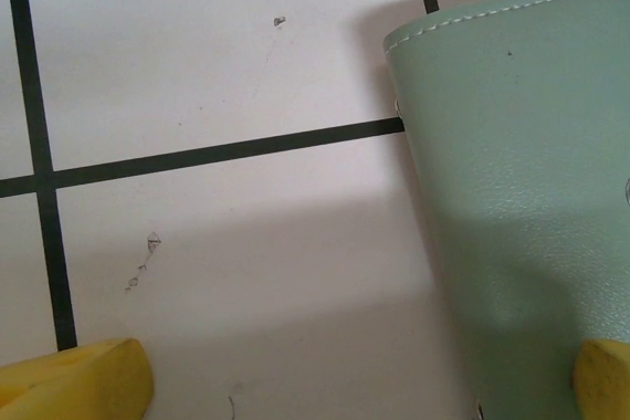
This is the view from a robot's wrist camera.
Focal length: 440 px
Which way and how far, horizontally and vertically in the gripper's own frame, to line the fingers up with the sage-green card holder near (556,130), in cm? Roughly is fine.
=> right: 4 centimetres; up: 4 centimetres
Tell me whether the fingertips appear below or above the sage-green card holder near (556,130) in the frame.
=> below
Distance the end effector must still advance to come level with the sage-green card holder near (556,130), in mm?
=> 25 millimetres
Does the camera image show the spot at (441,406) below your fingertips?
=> yes
